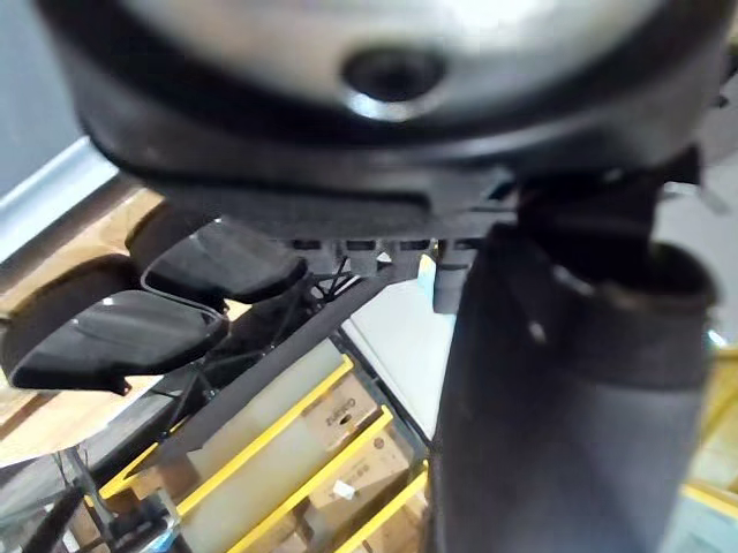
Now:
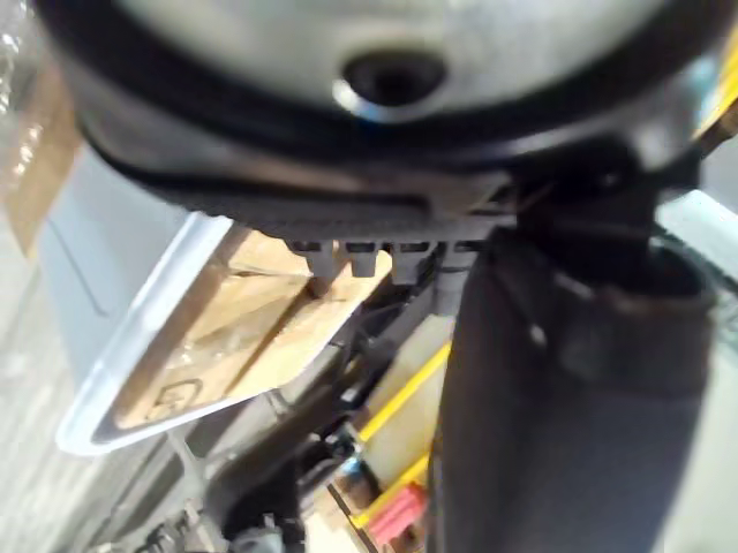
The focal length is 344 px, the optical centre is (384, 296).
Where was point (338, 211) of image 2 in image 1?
on the gripper
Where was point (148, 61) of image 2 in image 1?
on the gripper
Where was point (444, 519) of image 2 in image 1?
on the gripper
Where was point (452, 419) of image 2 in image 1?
on the gripper
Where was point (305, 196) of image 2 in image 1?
on the gripper
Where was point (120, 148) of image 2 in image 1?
on the gripper
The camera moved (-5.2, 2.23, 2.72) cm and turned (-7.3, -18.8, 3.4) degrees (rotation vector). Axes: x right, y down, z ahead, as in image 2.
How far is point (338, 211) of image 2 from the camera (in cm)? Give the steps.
Same point in image 1: it moves with the camera, so can't triangulate
Estimated depth ≈ 6.0 cm
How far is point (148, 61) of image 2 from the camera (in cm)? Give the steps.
Same point in image 1: it moves with the camera, so can't triangulate
Estimated depth ≈ 4.2 cm
